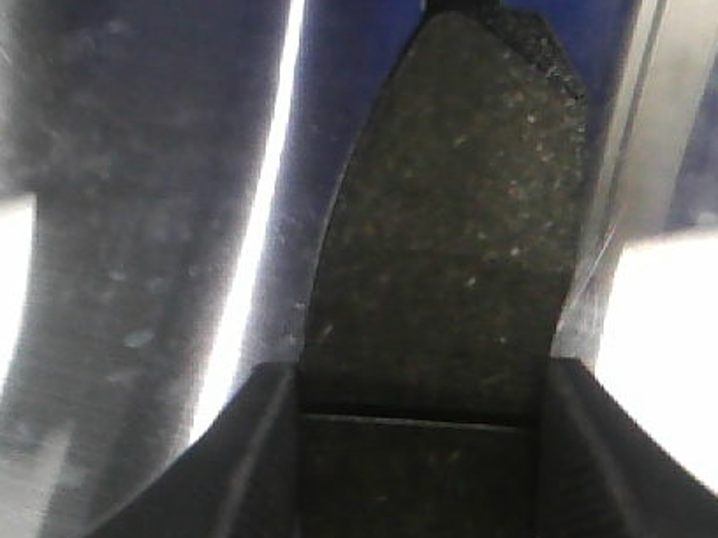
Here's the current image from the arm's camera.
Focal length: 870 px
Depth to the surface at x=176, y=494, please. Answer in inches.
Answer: 3.4 inches
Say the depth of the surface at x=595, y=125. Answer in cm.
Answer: 34.9 centimeters
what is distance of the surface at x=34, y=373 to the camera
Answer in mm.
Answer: 322 millimeters
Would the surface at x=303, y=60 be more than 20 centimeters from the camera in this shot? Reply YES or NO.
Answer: YES
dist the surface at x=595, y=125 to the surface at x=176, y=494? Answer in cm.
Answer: 29.8 centimeters
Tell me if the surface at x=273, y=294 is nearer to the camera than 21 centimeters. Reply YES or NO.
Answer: NO
